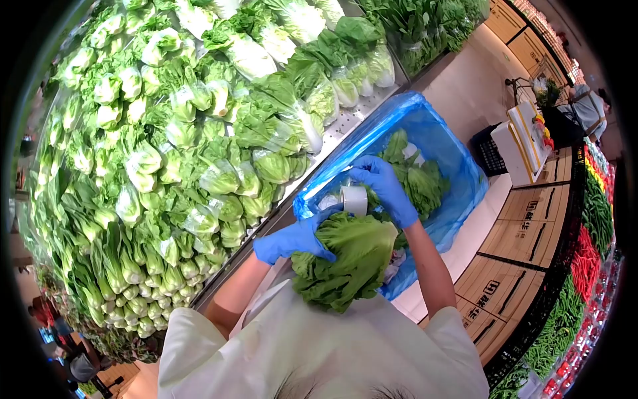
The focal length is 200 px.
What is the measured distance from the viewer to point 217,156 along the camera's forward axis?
43.5 cm

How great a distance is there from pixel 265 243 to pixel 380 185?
0.727ft

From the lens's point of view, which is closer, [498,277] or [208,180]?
[208,180]

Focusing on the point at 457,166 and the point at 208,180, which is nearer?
the point at 208,180

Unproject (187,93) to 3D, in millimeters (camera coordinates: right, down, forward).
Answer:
(-299, -253, 345)

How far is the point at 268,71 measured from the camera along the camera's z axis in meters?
0.46

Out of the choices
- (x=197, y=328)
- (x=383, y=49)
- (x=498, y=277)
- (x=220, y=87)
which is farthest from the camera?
(x=498, y=277)

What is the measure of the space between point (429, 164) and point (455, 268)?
1.18 meters

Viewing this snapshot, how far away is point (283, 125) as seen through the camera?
500 millimetres

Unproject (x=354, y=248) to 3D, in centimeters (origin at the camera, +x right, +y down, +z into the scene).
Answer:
(5.4, 6.4, 28.9)

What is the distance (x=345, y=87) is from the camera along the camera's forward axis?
0.56 meters

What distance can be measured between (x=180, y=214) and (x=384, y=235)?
1.561ft

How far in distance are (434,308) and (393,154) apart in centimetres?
61.5

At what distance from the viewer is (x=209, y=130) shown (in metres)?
0.46

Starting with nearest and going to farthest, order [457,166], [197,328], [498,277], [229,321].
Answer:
[197,328]
[229,321]
[457,166]
[498,277]

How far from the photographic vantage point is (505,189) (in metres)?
1.32

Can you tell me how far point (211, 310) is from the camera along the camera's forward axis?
0.30m

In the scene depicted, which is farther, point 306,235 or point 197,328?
point 306,235

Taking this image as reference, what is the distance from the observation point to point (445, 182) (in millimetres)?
756

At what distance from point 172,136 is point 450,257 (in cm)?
199.3

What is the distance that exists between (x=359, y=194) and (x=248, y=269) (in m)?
0.24

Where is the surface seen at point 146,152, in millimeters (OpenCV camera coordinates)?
(-415, -126, 354)

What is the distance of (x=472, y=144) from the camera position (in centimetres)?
131.6
